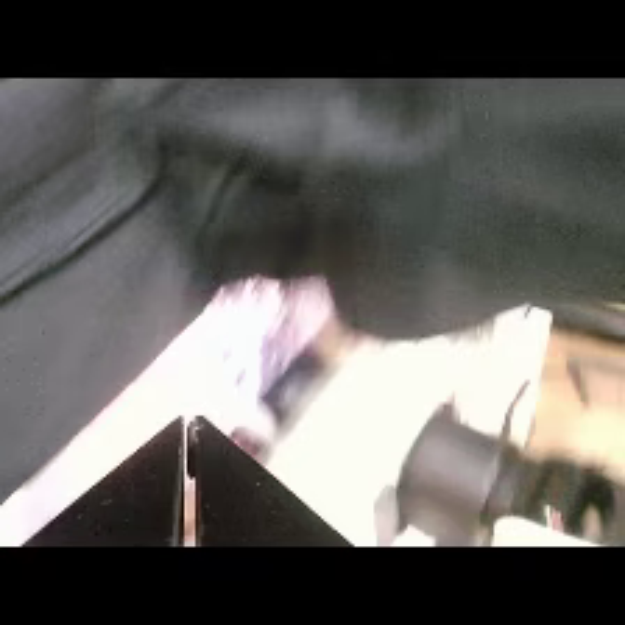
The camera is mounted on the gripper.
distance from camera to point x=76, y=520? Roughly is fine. 10 cm
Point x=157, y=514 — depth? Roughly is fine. 11 cm
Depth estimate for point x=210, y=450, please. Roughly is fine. 14 cm
